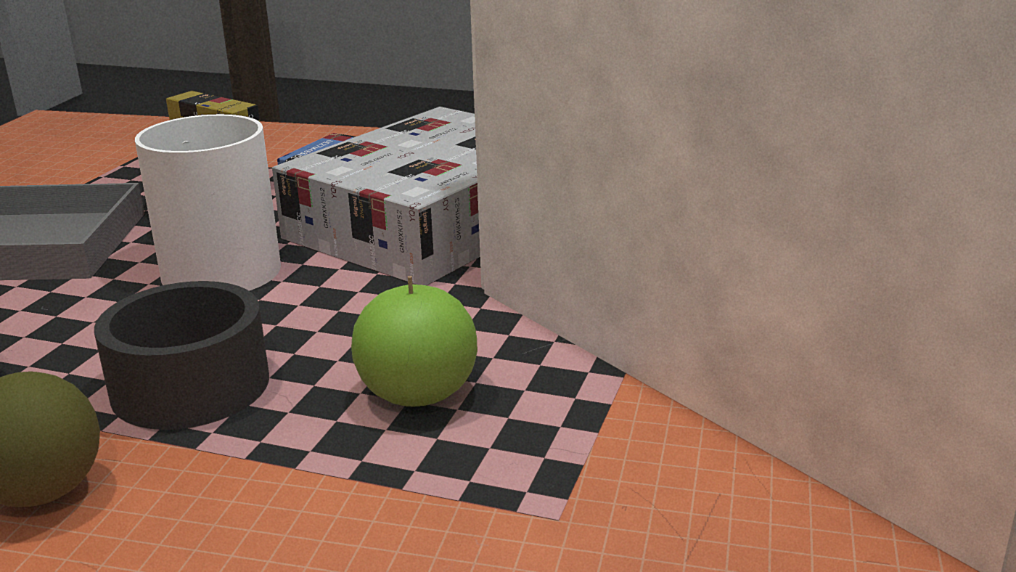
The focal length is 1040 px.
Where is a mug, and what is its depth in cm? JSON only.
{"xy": [210, 199], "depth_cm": 70.2}
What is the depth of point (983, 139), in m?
0.405
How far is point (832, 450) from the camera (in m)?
0.514
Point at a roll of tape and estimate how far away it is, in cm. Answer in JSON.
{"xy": [187, 370], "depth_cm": 57.0}
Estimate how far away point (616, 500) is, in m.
0.518
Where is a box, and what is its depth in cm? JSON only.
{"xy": [389, 197], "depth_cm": 73.2}
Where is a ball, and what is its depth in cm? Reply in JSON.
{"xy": [43, 438], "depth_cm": 49.3}
